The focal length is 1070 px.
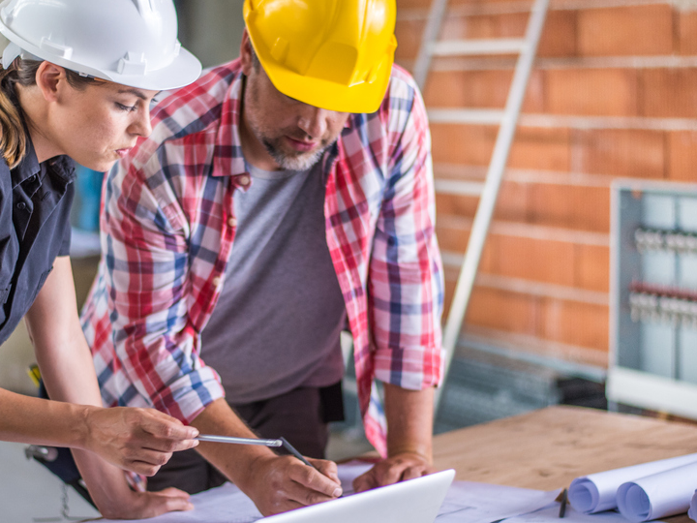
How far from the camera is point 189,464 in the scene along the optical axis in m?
2.03

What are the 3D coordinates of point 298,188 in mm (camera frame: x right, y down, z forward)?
(-89, -130, 1897)

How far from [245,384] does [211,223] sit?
416 mm

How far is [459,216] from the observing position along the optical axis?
14.9 ft

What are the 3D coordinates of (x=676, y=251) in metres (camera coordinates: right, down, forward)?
(1.01, -0.03, 3.40)

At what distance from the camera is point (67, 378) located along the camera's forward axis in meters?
1.58

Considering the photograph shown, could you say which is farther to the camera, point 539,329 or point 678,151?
point 539,329

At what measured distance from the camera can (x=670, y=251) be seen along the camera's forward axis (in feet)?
11.2

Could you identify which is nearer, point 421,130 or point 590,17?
point 421,130

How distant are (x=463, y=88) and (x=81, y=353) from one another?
314cm

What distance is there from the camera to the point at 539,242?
13.9 ft

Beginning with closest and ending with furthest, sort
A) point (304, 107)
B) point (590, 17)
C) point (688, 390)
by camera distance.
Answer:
point (304, 107) < point (688, 390) < point (590, 17)

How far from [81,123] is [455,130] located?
3.35m

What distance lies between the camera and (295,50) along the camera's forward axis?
163 centimetres

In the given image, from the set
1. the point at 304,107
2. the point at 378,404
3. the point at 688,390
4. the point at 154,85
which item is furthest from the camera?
the point at 688,390

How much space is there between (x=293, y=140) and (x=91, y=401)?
20.5 inches

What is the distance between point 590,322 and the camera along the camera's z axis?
4.05 meters

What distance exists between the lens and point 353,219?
183 centimetres

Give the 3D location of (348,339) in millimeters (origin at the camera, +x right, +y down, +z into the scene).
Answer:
(-3, 290, 3970)

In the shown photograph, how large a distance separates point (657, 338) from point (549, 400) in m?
0.55

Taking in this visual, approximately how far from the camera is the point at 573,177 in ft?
13.4

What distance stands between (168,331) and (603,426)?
2.90 feet

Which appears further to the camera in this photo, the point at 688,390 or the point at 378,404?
the point at 688,390
